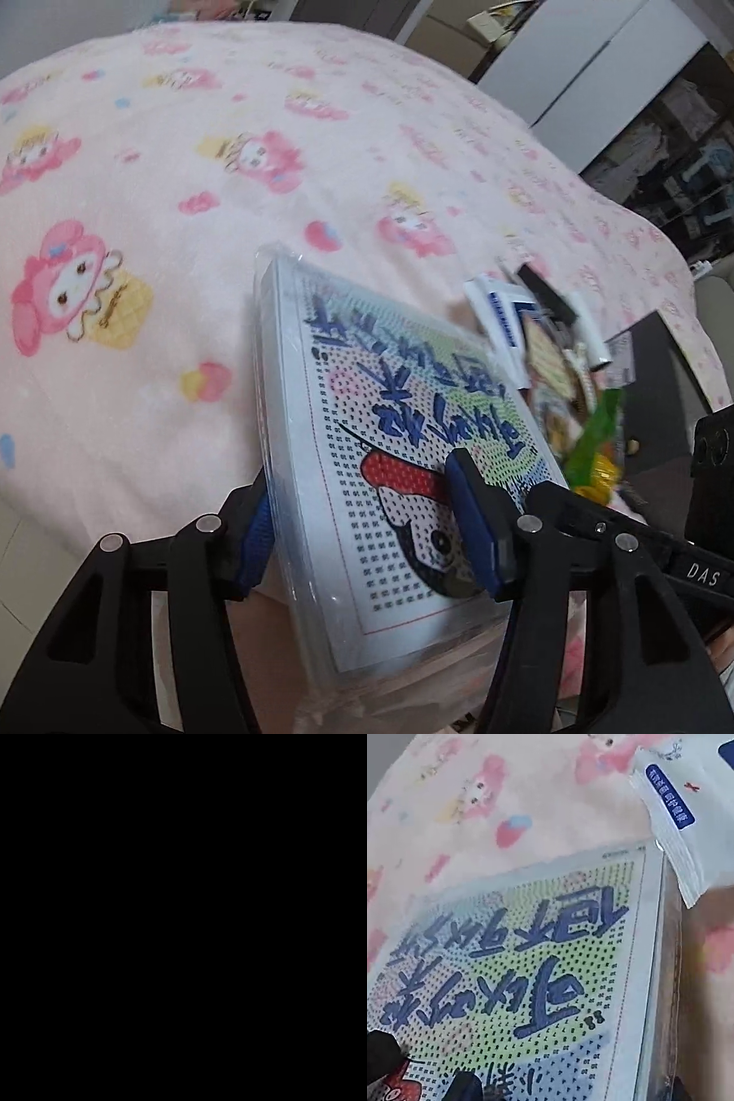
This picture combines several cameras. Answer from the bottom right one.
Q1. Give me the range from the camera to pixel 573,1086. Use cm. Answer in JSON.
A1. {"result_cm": 10}

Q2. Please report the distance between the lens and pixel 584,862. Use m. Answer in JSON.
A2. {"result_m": 0.17}

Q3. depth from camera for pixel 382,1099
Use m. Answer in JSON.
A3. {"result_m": 0.13}

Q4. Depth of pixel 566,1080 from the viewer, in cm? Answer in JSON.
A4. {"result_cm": 10}

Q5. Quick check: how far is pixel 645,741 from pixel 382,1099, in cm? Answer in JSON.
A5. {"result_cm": 25}

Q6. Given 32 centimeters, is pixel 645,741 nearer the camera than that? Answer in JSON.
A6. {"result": true}

